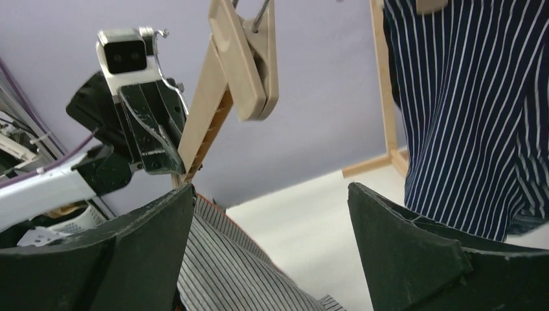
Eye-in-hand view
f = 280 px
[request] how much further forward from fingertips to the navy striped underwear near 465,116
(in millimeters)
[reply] 88mm.
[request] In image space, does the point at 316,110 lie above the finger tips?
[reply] Yes.
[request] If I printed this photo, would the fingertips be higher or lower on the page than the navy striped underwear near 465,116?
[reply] Lower.
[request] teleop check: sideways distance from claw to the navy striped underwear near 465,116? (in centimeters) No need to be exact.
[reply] Right: 16cm.
